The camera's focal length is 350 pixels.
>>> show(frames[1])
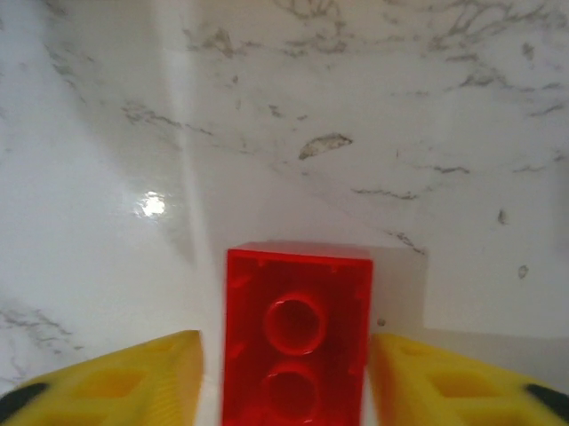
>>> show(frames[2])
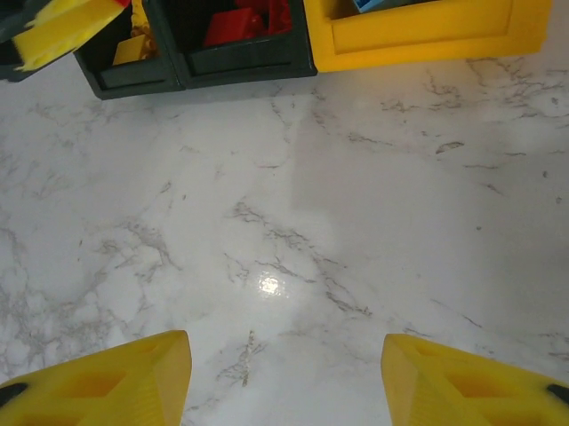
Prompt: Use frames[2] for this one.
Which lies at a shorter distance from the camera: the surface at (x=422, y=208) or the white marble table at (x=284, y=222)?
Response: surface at (x=422, y=208)

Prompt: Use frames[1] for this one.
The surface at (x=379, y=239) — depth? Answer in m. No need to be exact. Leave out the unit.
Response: 0.09

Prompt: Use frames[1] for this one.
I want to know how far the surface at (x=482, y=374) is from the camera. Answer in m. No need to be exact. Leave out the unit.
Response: 0.07

